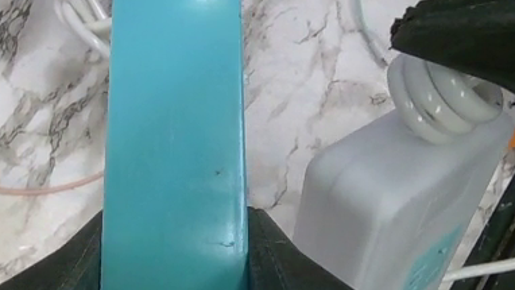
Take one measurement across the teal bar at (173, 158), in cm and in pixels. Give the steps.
Real size: about 2.9 cm
Endpoints: (107, 158), (243, 158)
Apparent size = 243 - 107 = 136 px
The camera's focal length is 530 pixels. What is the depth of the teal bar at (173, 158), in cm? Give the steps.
Distance from the camera = focal length * real size / apparent size = 530 * 2.9 / 136 = 11.3 cm
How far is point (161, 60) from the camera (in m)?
0.119
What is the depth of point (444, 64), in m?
0.129
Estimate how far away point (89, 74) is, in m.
0.378
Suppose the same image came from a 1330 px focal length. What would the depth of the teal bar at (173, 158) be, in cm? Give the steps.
Distance from the camera = focal length * real size / apparent size = 1330 * 2.9 / 136 = 28.4 cm
